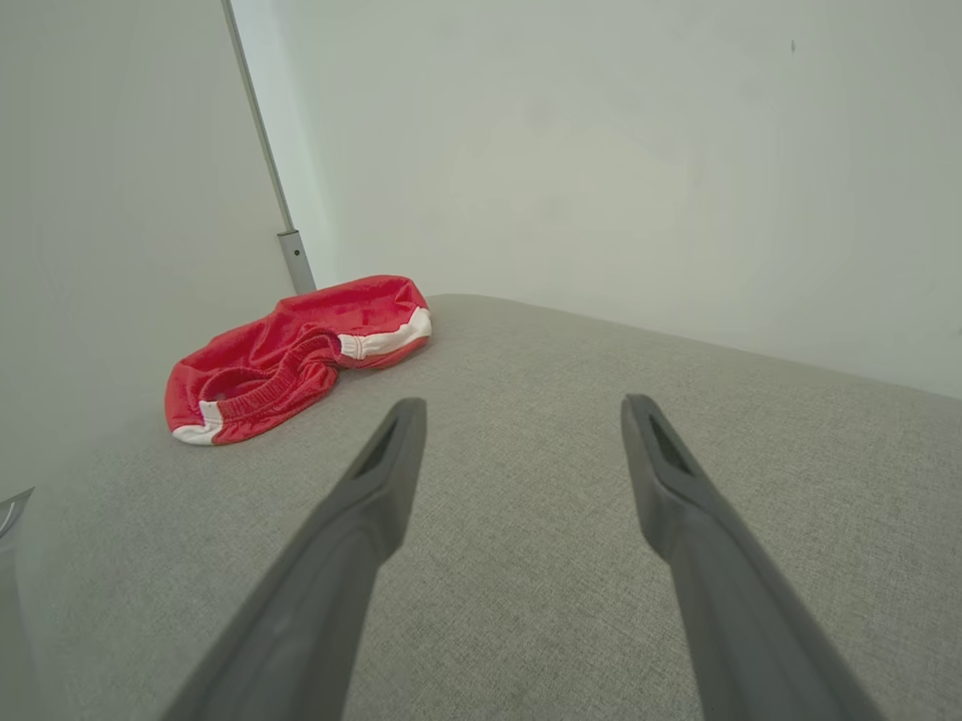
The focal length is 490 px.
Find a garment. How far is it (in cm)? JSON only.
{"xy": [290, 354], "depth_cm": 42.6}
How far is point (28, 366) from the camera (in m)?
0.80
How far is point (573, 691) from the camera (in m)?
0.18
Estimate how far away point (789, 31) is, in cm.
44.3
